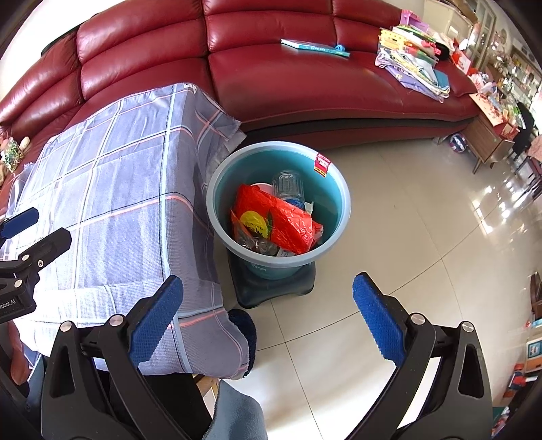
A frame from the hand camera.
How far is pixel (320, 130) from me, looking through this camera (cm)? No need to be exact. Approximately 68 centimetres
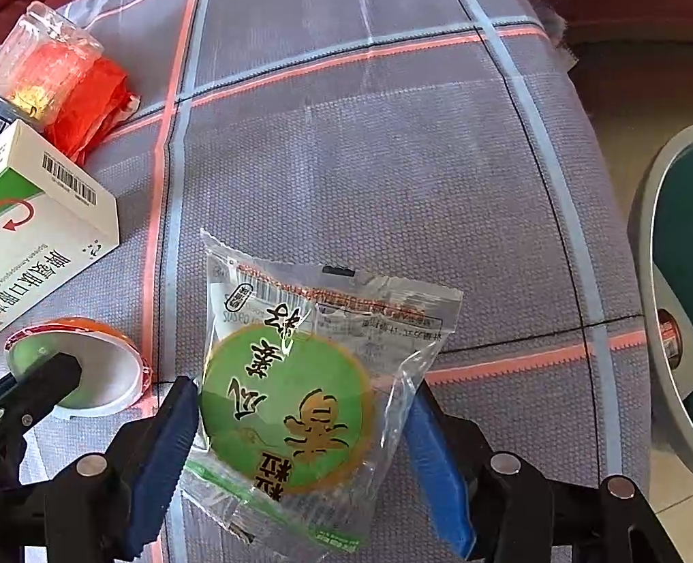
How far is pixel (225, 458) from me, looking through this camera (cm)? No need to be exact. Approximately 11 centimetres
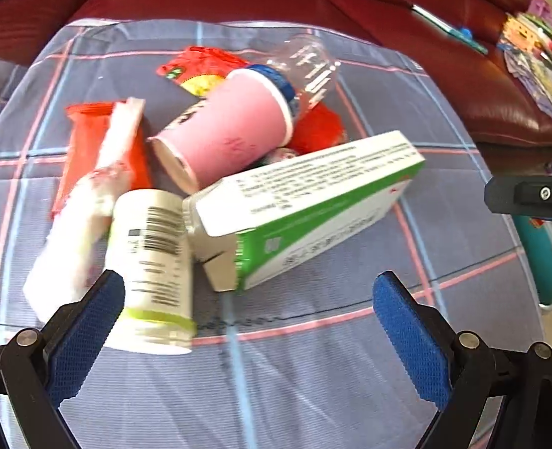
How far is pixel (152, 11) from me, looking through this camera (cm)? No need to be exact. Approximately 45 centimetres
